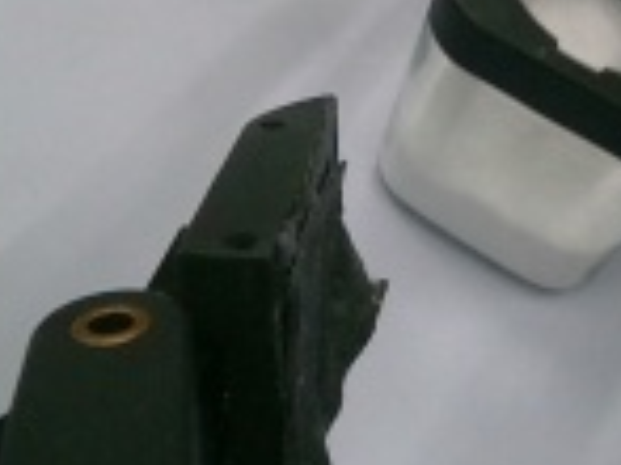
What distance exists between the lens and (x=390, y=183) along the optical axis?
0.832ft

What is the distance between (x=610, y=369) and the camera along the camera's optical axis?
24.4cm

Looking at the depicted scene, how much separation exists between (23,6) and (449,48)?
143 mm

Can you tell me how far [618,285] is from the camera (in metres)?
0.257

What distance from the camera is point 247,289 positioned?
78 mm

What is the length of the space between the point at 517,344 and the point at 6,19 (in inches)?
6.81

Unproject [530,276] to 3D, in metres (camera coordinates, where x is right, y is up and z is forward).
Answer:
(0.060, -0.012, 0.245)

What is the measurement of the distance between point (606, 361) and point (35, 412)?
204 millimetres

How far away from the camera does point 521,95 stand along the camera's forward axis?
19.4 centimetres

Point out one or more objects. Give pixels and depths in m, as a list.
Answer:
- jar (576,90): 0.185 m

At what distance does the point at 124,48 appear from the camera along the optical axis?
0.903ft

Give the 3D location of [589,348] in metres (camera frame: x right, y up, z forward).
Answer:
(0.076, -0.032, 0.246)

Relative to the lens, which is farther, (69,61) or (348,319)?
(69,61)

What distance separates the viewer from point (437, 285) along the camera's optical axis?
0.250 m

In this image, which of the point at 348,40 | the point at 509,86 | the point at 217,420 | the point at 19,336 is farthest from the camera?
the point at 348,40

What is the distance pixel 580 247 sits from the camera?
0.752 feet
